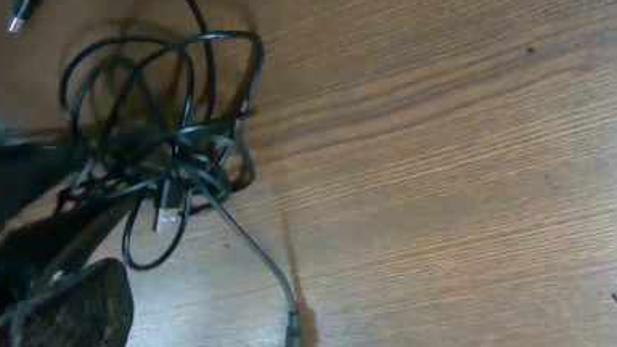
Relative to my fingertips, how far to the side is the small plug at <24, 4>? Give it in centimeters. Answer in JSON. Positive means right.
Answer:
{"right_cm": -21.0}
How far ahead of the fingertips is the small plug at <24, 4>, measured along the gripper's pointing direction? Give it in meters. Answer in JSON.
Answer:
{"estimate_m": 0.222}
